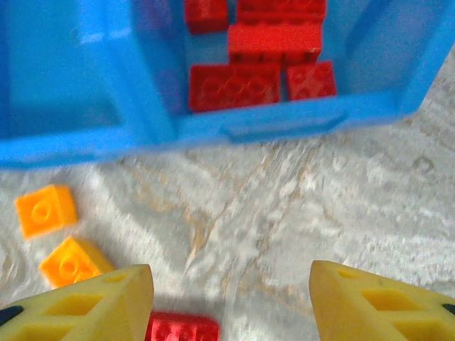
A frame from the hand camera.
(1) For the quickest grab of the blue tray near (89, 81), should the gripper parked at the left or right edge of the picture be used?
[a] left [b] right
Solution: [a] left
(2) If the image is split into two equal columns numbered 0 and 1 from the right, which holds the blue tray near (89, 81), column 0 or column 1?
[a] column 1 [b] column 0
Solution: [a] column 1
